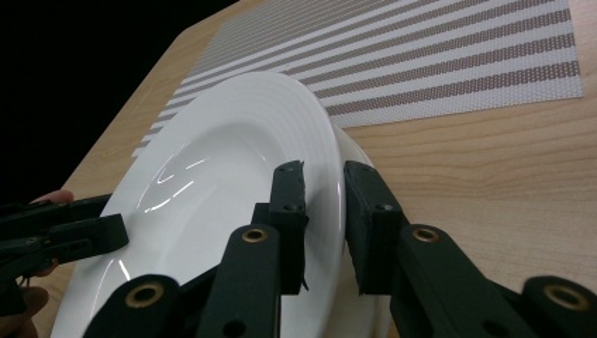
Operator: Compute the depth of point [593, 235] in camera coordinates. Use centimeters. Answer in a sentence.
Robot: The depth of point [593, 235] is 11.7 centimeters.
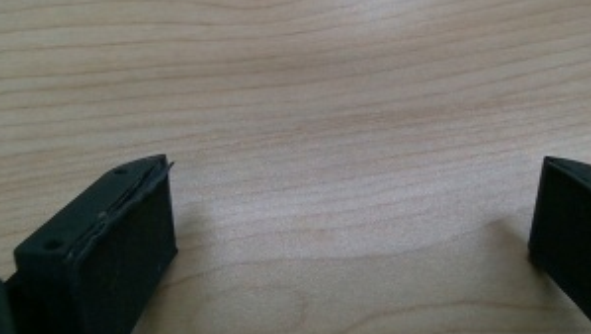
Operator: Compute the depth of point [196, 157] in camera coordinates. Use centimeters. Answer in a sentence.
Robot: The depth of point [196, 157] is 11.5 centimeters.
